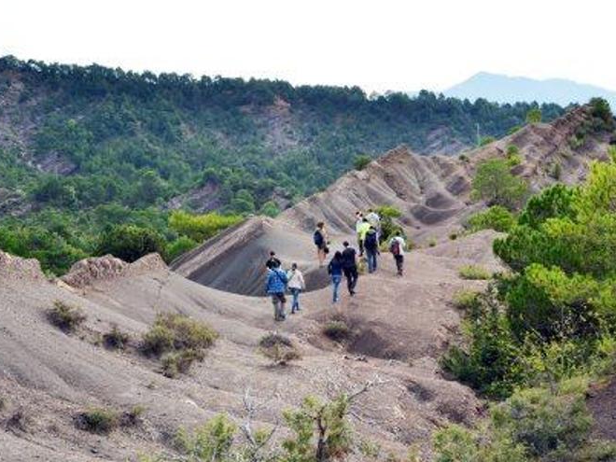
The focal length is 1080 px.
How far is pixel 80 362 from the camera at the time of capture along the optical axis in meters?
20.6

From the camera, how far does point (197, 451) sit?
551 inches

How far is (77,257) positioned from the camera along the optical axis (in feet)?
188

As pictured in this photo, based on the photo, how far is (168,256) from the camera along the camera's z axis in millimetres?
52470

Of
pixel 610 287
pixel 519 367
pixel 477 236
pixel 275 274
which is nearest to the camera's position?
pixel 610 287

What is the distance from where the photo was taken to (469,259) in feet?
150

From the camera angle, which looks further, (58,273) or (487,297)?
(58,273)

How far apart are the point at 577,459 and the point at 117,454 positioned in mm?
7387

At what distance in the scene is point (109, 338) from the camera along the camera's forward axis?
2342 centimetres

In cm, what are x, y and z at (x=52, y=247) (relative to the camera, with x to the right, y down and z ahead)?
(-1455, 96, 6220)

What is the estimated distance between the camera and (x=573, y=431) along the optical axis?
18390mm

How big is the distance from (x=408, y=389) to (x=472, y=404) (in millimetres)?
1556

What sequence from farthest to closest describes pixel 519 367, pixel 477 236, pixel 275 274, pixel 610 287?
pixel 477 236, pixel 275 274, pixel 519 367, pixel 610 287

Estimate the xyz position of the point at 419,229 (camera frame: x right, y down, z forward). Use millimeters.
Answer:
(8032, -134, 77798)

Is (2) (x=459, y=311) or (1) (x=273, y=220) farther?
(1) (x=273, y=220)

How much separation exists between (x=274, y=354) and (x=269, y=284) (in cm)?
474

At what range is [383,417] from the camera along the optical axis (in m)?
23.0

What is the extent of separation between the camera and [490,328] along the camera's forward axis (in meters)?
28.6

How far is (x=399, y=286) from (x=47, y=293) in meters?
13.4

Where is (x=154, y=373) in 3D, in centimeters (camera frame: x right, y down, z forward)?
(-312, 291, 2215)

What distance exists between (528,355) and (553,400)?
6.33m

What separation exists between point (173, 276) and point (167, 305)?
3071 mm

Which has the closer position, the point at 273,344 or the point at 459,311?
the point at 273,344
